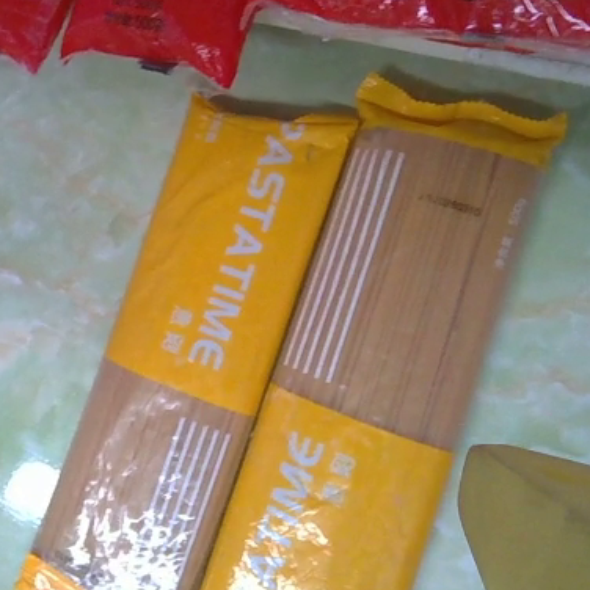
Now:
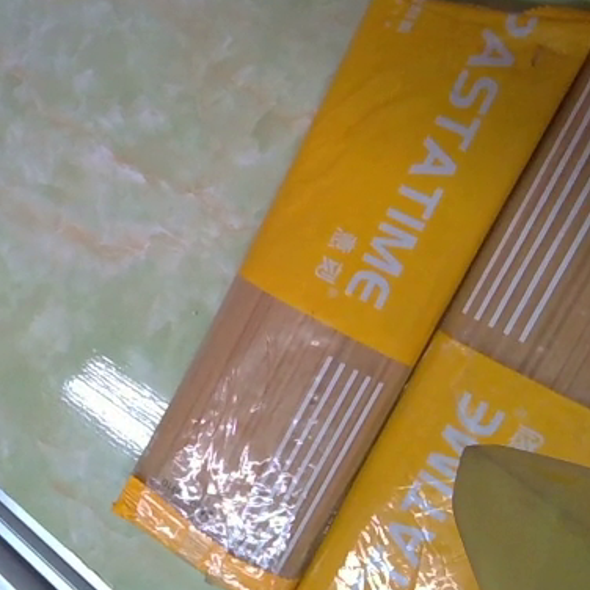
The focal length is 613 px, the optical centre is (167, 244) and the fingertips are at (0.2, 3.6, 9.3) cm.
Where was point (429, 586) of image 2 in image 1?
out of view
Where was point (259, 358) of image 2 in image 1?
[127, 427]
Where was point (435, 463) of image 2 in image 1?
[278, 497]
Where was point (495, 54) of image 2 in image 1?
[277, 154]
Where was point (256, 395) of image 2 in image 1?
[127, 460]
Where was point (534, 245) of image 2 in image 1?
[327, 302]
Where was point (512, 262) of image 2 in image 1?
[314, 319]
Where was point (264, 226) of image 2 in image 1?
[121, 311]
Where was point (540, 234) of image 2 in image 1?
[331, 293]
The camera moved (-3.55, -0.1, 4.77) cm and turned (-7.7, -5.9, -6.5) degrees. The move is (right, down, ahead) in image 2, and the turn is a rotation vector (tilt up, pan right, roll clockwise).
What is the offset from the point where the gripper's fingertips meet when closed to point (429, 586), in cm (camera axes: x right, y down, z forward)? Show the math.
Match in image 1: out of view, so can't triangulate
Depth: about 22.9 cm
Right of the camera: about 9.9 cm
Down from the camera: about 12.9 cm
Offset = (right, down, depth) - fingertips = (9.9, 12.9, 22.9) - (0.2, 3.6, 9.3) = (9.7, 9.3, 13.6) cm
Would the fingertips close on that exact spot? no
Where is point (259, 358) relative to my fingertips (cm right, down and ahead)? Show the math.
Match in image 1: (127, 427)
Lens distortion: small
With the camera's turn undone = (127, 427) rotated by (7.7, 5.9, 6.5) degrees = (175, 338)
Parallax in x = 175 - 259 = -84 px
Pixels from centre = 175 - 167 = 8 px
Depth = (focal length * move right - pixels from centre * move ahead) / parallax = (613 * (-3.55) - 8 * 4.77) / (-84) = (-2176.15 - 38.16) / (-84) = -2214.31 / (-84) = 26.4 cm
Right of the camera = (x - centre x) * depth / focal length = (259 - 167) * 26.4 / 613 = 4.0 cm
Down from the camera = (y - centre y) * depth / focal length = (358 - 244) * 26.4 / 613 = 4.9 cm
Offset = (right, down, depth) - fingertips = (4.0, 4.9, 26.4) - (0.2, 3.6, 9.3) = (3.8, 1.3, 17.1) cm
Would the fingertips close on that exact spot? no
